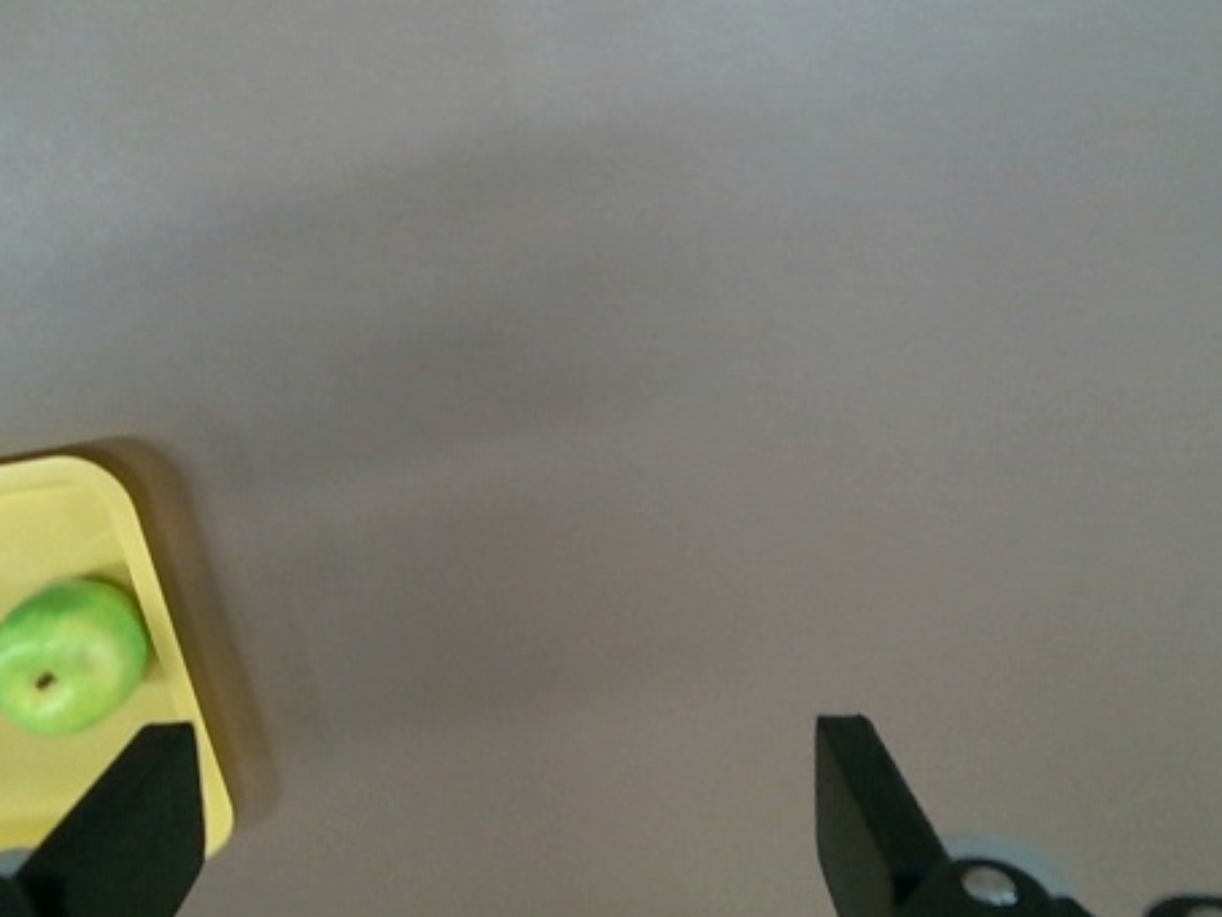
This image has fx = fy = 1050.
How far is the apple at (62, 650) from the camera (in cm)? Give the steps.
True size ≈ 7.5 cm
Edges: (29, 600), (107, 717)
Size in the image = sqrt((107 - 29)^2 + (717 - 600)^2) = 141 px
Depth = focal length * true size / size in the image = 1050 * 7.5 / 141 = 55.9 cm
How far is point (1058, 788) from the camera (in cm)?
60.5
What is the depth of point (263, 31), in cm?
51.7
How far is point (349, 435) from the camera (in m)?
0.573
